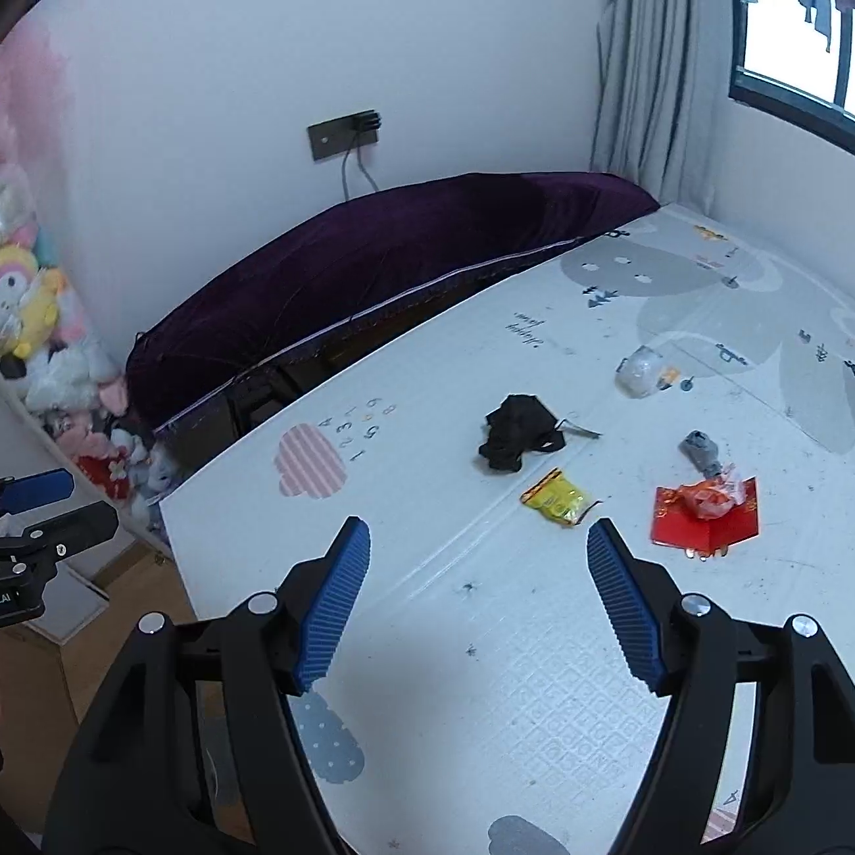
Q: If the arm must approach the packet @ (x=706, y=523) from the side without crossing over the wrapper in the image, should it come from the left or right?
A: right
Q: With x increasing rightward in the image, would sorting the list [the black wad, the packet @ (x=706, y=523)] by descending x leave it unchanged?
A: no
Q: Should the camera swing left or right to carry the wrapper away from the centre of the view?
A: left
